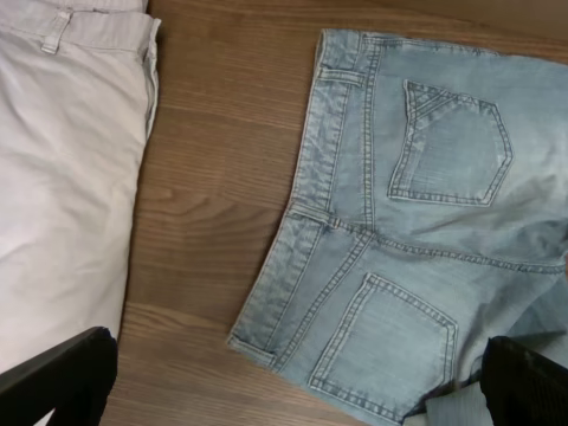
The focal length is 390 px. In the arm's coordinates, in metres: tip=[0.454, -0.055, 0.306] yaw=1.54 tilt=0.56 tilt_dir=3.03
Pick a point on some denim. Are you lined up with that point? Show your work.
Denim: pixel (488, 159)
Spot straight below the gripper: (284, 276)
Gap right in the picture ≈ 0.214 m
Gap up in the picture ≈ 0.127 m
Picture right, in the arm's axes = (cos(yaw), sin(yaw)) = (cos(1.54), sin(1.54)) = (0.031, 1.000)
Picture up, in the arm's axes = (-sin(yaw), cos(yaw)) = (-1.000, 0.031)
Move = gap right * picture right + gap up * picture up = 0.214 * (0.031, 1.000) + 0.127 * (-1.000, 0.031) = (-0.120, 0.218) m
New position = tip + move = (0.454, -0.055) + (-0.120, 0.218) = (0.334, 0.163) m
Length of the move = sqrt((-0.120)^2 + 0.218^2) = 0.249 m
Lined up (within 0.02 m)? 0.249 >= 0.02, so no
